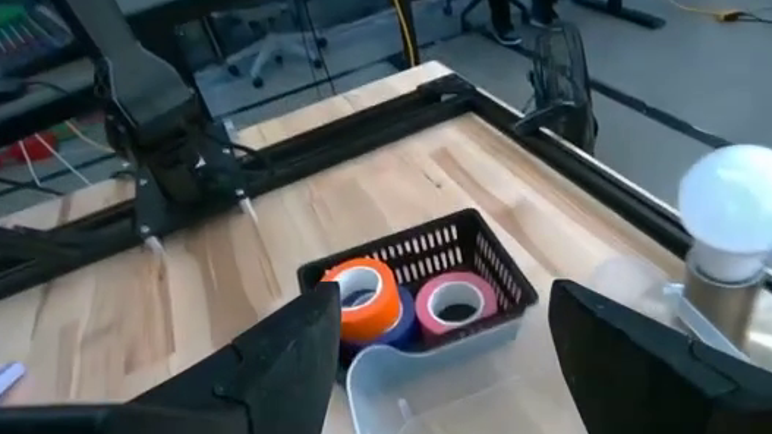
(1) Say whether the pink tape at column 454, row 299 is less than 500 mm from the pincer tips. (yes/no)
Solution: Yes.
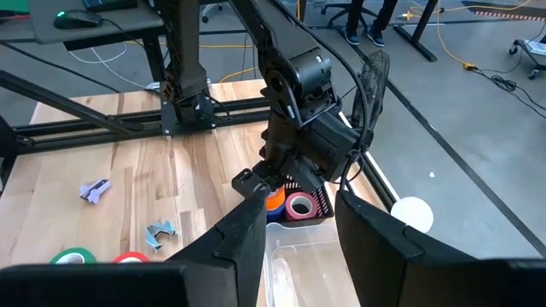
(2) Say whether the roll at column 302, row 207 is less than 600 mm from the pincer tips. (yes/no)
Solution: Yes.
